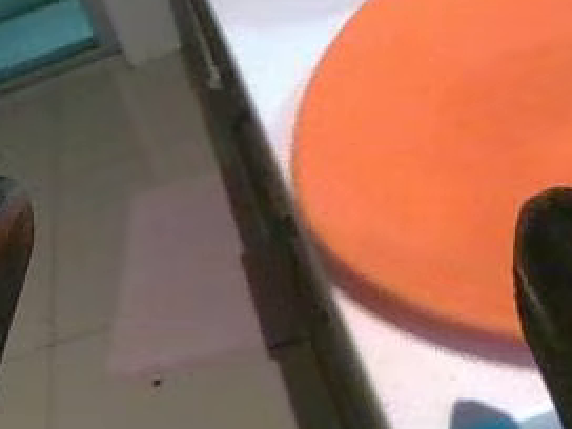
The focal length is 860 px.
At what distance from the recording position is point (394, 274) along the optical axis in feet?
0.663

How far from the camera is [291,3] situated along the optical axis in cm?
37.6

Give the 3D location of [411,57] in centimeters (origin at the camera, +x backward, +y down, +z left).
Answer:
(-28.1, -5.1, -4.0)

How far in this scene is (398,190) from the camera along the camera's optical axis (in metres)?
0.232

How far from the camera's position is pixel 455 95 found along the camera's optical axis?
0.870 ft

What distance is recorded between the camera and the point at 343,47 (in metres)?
0.285

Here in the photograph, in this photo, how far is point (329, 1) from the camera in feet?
1.198

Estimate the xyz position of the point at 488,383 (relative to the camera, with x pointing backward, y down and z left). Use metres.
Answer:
(-0.186, 0.035, -0.042)

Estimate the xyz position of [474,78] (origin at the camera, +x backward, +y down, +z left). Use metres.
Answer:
(-0.270, -0.042, -0.058)

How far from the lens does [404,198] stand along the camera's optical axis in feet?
0.752

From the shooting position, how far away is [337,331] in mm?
218

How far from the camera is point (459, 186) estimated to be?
23.2 centimetres
